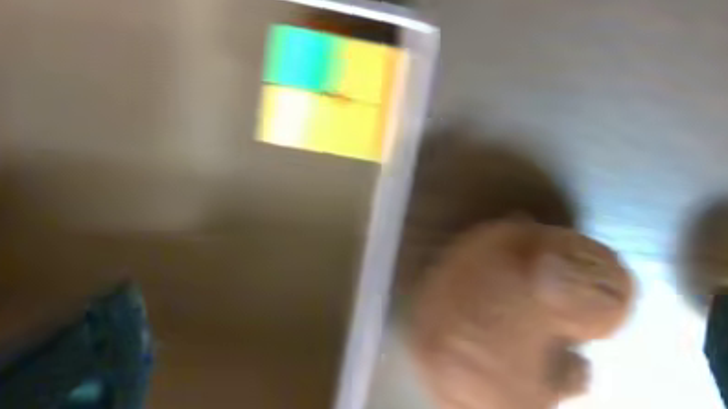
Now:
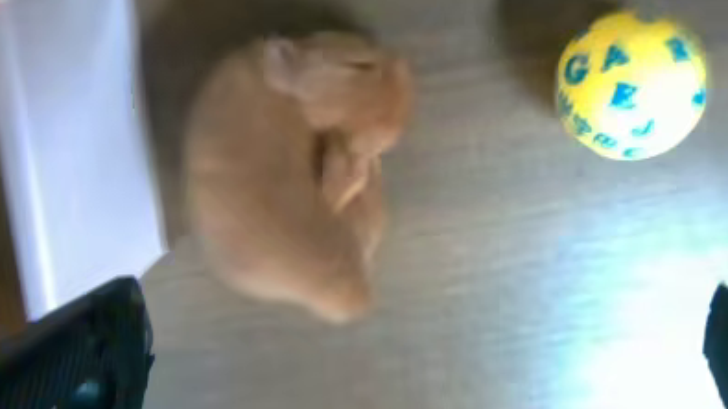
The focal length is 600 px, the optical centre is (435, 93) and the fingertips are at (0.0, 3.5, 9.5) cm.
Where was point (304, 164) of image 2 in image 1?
[537, 362]
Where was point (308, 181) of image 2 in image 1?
[540, 380]
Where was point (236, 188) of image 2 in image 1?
[487, 378]
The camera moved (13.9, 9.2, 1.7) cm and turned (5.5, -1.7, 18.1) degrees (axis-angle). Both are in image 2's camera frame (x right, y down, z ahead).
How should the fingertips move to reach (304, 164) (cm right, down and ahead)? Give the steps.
In image 1: (537, 362)
Lens distortion: small
Corrected for the turn = (537, 362) rotated by (-5.5, 1.7, -18.1) degrees = (653, 385)
Disparity in x = 653 - 304 = 349 px
Pixels from centre = 653 - 435 = 218 px
Depth = (focal length * move right - pixels from centre * move ahead) / disparity = (600 * 13.9 - 218 * 1.7) / 349 = (8340 - 370.6) / 349 = 7969.4 / 349 = 22.8 cm
Right of the camera = (x - centre x) * depth / focal length = (304 - 435) * 22.8 / 600 = -5.0 cm
Down from the camera = (y - centre y) * depth / focal length = (164 - 93) * 22.8 / 600 = 2.7 cm
Offset = (right, down, depth) - fingertips = (-5.0, 2.7, 22.8) - (0.0, 3.5, 9.5) = (-5.0, -0.8, 13.3) cm
Between the fingers? no
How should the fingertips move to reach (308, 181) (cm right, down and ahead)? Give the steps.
In image 1: (540, 380)
Lens distortion: small
Corrected for the turn = (540, 380) rotated by (-5.5, 1.7, -18.1) degrees = (662, 402)
Disparity in x = 662 - 308 = 354 px
Pixels from centre = 662 - 435 = 227 px
Depth = (focal length * move right - pixels from centre * move ahead) / disparity = (600 * 13.9 - 227 * 1.7) / 354 = (8340 - 385.9) / 354 = 7954.1 / 354 = 22.5 cm
Right of the camera = (x - centre x) * depth / focal length = (308 - 435) * 22.5 / 600 = -4.8 cm
Down from the camera = (y - centre y) * depth / focal length = (181 - 93) * 22.5 / 600 = 3.3 cm
Offset = (right, down, depth) - fingertips = (-4.8, 3.3, 22.5) - (0.0, 3.5, 9.5) = (-4.8, -0.2, 13.0) cm
Between the fingers? no
